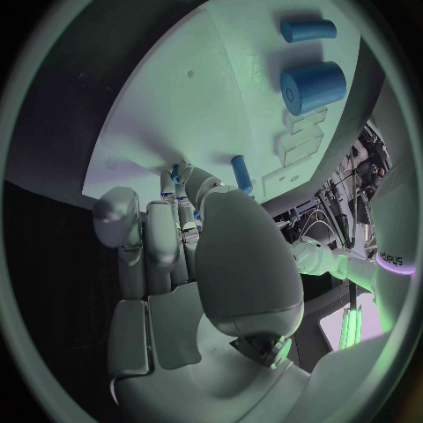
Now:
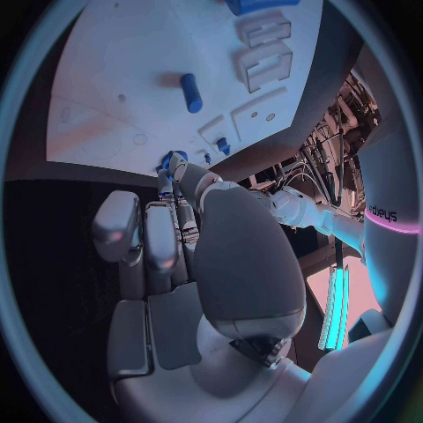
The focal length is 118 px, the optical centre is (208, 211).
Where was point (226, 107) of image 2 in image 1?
[260, 174]
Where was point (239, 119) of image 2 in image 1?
[268, 182]
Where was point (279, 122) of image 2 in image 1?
[301, 179]
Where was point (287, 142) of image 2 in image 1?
[305, 191]
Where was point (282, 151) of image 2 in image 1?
[299, 198]
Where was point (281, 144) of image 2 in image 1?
[299, 194]
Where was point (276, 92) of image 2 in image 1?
[302, 160]
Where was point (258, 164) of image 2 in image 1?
[276, 210]
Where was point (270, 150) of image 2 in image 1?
[288, 199]
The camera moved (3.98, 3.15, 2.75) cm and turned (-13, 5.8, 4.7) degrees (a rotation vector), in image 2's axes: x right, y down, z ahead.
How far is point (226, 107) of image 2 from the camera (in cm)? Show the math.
In image 1: (260, 174)
Lens distortion: too large to triangulate
Depth by eye ≈ 16.8 cm
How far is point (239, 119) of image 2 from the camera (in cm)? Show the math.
In image 1: (268, 182)
Lens distortion: too large to triangulate
Depth by eye ≈ 19.5 cm
